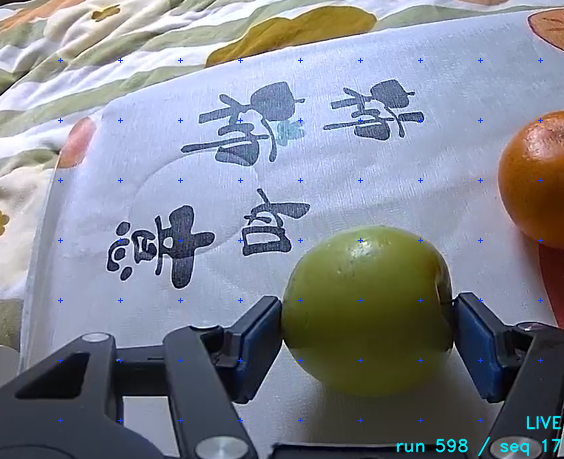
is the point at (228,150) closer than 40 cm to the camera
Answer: Yes
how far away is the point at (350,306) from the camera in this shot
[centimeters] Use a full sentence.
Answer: Relative to the camera, the point at (350,306) sits at a depth of 13 cm.
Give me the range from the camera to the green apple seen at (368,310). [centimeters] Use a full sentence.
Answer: From the look of it, the green apple seen at (368,310) is 13 cm from the camera.
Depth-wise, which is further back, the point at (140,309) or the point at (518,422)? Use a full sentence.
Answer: Comparing how far the point at (140,309) and the point at (518,422) are from the camera, the farther is the point at (140,309).
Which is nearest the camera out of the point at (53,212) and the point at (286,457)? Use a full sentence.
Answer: In the depth comparison of the point at (53,212) and the point at (286,457), the closer one is the point at (286,457).
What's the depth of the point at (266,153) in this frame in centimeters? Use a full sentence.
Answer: From the viewpoint of this photo, the point at (266,153) is 26 cm away.
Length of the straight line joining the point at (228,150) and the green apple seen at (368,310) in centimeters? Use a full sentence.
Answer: The real-world distance between the point at (228,150) and the green apple seen at (368,310) is approximately 16 cm.
